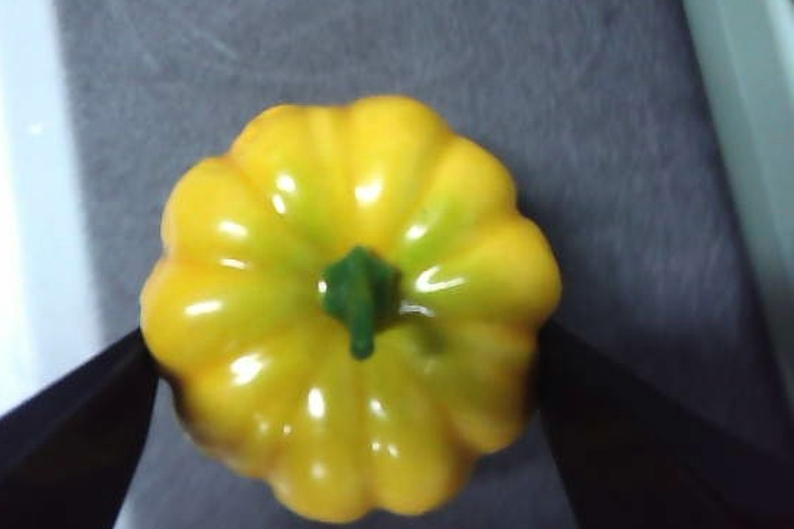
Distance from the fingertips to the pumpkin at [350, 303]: 3.1 cm.
